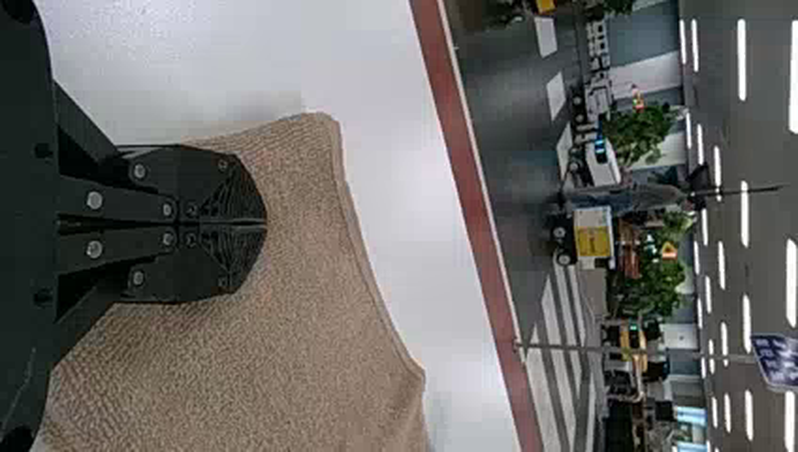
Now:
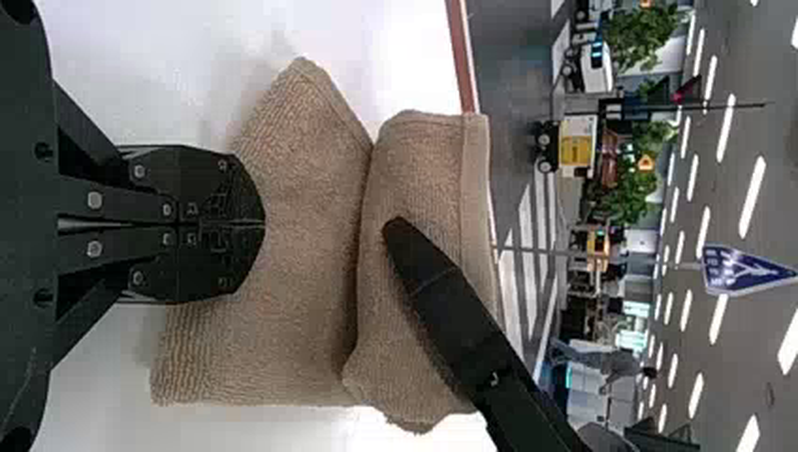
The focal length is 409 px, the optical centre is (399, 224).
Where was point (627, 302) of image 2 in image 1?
[678, 407]
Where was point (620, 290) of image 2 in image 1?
[666, 393]
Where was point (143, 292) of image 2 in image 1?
on the gripper
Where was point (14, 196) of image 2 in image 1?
on the gripper
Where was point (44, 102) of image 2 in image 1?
on the gripper
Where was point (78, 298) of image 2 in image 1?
on the gripper
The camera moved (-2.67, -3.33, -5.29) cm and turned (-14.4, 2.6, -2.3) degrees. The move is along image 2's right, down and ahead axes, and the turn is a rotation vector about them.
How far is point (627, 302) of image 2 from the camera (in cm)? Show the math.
In image 1: (678, 407)
Lens distortion: small
With the camera's turn undone = (678, 407) rotated by (14.4, -2.6, 2.3) degrees = (627, 300)
Parallax in y = 300 - 302 = -2 px, too small to triangulate
Depth by eye ≈ 787.3 cm
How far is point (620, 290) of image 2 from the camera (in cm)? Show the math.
In image 1: (666, 393)
Lens distortion: small
With the camera's turn undone = (666, 393) rotated by (14.4, -2.6, 2.3) degrees = (619, 288)
Parallax in y = 288 - 290 = -2 px, too small to triangulate
Depth by eye ≈ 795.6 cm
